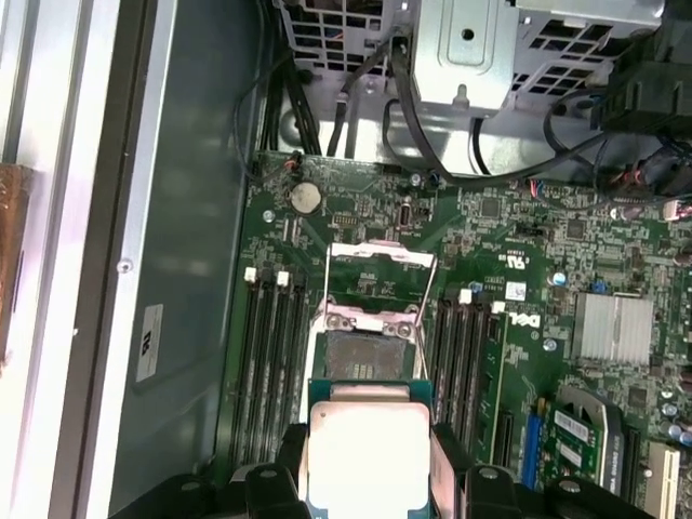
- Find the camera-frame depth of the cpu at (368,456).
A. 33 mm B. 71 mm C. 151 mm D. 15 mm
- C
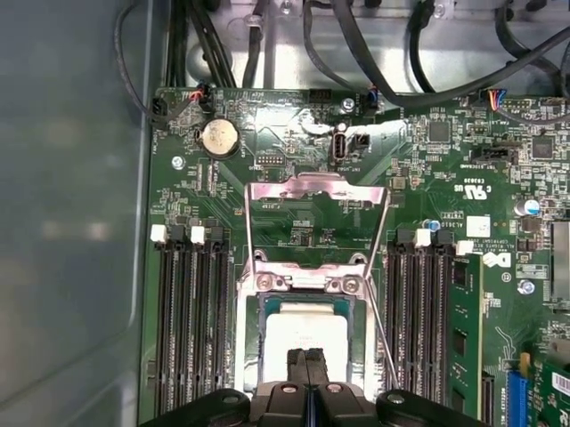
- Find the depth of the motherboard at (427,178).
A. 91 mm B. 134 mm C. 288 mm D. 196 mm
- D
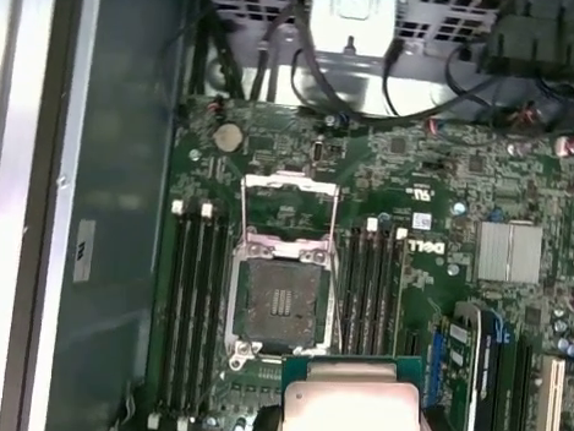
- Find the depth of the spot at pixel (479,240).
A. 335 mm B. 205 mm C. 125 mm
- A
